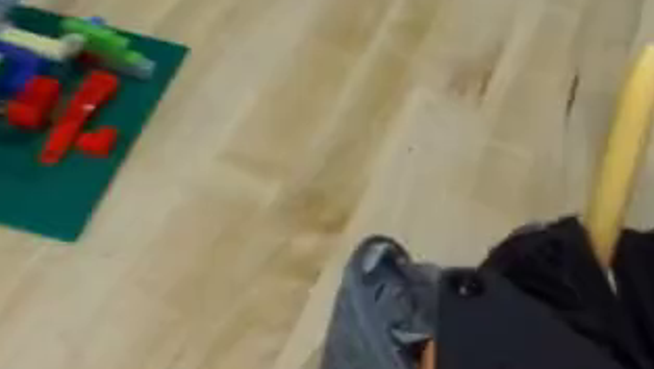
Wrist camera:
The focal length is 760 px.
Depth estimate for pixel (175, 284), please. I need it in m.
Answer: The depth is 0.419 m.
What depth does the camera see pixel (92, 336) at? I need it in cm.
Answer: Estimated at 39.9 cm.
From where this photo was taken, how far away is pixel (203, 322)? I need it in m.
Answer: 0.407 m, roughly.
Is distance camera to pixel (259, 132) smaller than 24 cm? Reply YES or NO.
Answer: NO
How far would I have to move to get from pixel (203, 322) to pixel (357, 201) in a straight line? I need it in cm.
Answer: Somewhere around 11.4 cm.
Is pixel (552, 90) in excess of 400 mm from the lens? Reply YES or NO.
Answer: YES
